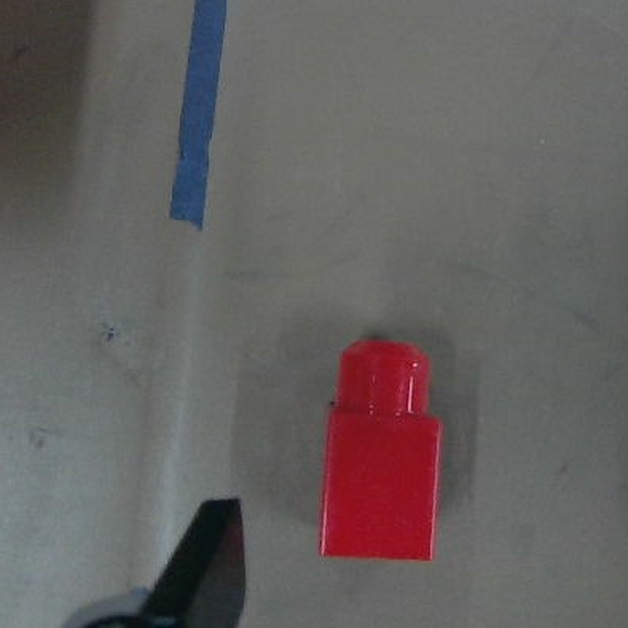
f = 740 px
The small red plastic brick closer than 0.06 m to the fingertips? yes
